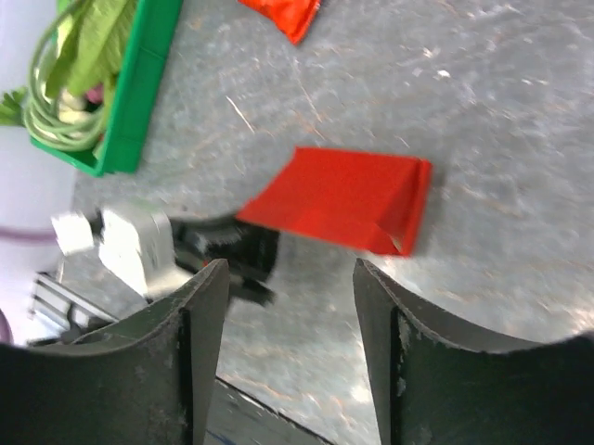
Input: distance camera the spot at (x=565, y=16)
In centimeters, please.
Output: Close to 26.6 centimeters.
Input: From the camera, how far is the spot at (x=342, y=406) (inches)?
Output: Close to 13.4 inches.
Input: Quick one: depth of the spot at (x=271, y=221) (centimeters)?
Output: About 28.9 centimeters from the camera.
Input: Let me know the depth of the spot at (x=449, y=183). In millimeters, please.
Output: The camera is 302 millimeters from the spot at (x=449, y=183).
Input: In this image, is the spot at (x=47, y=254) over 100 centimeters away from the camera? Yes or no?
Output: No
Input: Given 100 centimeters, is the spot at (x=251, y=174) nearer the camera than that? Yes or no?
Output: Yes
